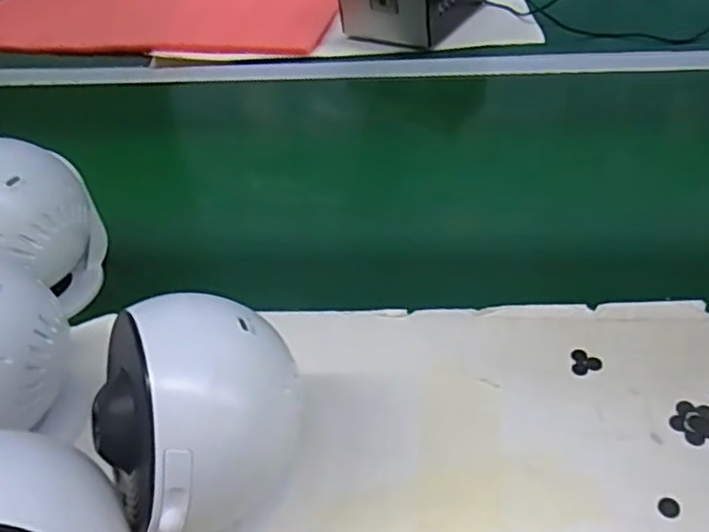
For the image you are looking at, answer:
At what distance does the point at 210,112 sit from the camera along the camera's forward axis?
1.295 meters

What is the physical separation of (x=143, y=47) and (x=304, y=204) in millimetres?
566

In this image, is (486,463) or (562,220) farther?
(562,220)

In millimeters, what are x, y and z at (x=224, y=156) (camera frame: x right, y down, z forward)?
(-262, -224, 1337)

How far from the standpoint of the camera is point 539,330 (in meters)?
0.415

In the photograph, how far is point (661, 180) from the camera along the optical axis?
1.170 m

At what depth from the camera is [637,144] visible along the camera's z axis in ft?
3.847

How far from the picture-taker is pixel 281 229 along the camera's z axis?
54.31 inches

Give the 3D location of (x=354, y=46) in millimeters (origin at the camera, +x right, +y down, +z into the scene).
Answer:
(0, -272, 794)

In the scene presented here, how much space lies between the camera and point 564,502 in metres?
0.336

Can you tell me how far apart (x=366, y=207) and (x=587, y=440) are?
40.52 inches

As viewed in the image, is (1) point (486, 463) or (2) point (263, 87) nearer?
(1) point (486, 463)

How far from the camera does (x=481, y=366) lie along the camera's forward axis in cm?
40.2

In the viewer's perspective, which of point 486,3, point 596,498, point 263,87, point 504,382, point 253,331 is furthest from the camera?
point 263,87

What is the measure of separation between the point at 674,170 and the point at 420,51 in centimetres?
63.8

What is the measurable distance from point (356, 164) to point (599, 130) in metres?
0.480

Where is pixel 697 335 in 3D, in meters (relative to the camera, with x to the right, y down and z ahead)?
(0.216, 0.044, 0.398)

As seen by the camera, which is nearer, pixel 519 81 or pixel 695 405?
pixel 695 405

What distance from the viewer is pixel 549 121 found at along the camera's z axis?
1.233 metres

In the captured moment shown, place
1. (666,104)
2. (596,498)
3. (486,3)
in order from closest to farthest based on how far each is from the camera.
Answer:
(596,498), (486,3), (666,104)

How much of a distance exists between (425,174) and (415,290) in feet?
0.852

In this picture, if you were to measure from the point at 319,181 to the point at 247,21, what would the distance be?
1.559 ft

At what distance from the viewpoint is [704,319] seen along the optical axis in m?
0.403
